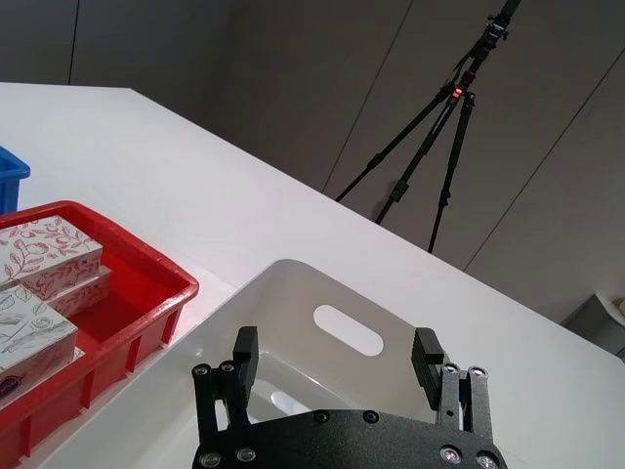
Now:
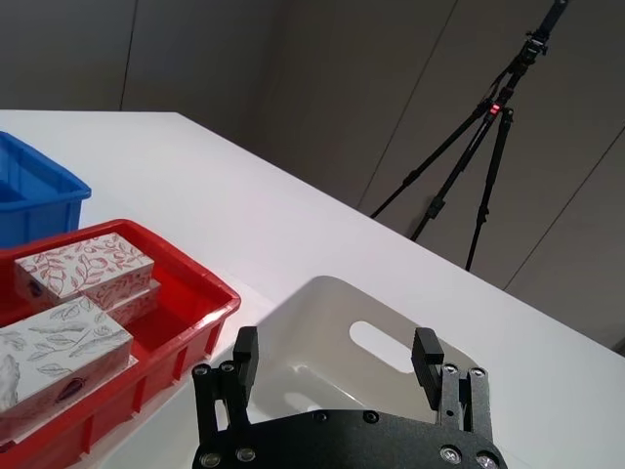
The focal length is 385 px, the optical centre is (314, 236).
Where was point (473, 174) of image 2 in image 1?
[435, 158]
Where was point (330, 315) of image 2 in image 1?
[293, 299]
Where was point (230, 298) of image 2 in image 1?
[188, 284]
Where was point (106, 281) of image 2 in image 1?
[47, 269]
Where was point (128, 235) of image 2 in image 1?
[73, 219]
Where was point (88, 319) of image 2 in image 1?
[25, 311]
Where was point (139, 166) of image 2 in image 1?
[88, 145]
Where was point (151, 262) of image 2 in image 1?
[100, 247]
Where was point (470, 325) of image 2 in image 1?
[432, 306]
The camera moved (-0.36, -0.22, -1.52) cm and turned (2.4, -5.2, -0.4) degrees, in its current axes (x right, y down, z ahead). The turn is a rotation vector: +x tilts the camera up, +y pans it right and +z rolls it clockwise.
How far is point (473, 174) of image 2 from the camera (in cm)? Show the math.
Same point in image 1: (435, 158)
Lens distortion: small
Corrected for the turn = (435, 158) rotated by (-2.4, 5.2, 0.4) degrees = (474, 173)
Disparity in x = 474 - 473 = 1 px, too small to triangulate
Estimated depth ≈ 158.5 cm
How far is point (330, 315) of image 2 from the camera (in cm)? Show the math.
Same point in image 1: (293, 299)
Lens distortion: small
Corrected for the turn = (293, 299) rotated by (-2.4, 5.2, 0.4) degrees = (327, 316)
Disparity in x = 327 - 330 = -3 px, too small to triangulate
Estimated depth ≈ 44.0 cm
